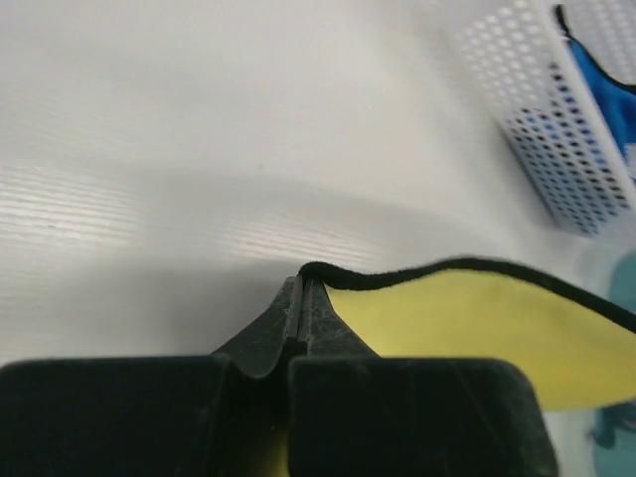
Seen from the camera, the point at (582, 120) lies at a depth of 11.9 inches.
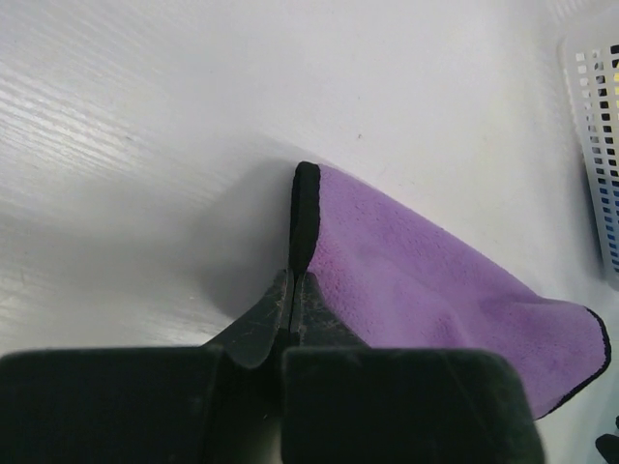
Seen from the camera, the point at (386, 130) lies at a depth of 9.4 inches.
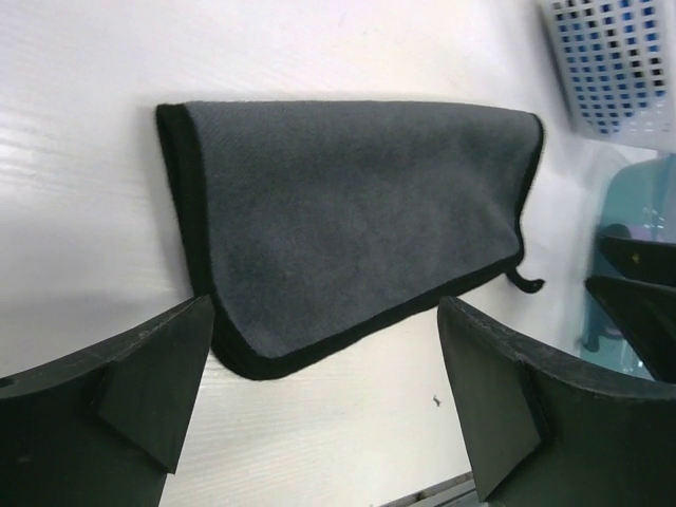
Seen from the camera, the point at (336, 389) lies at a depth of 10.0 inches.
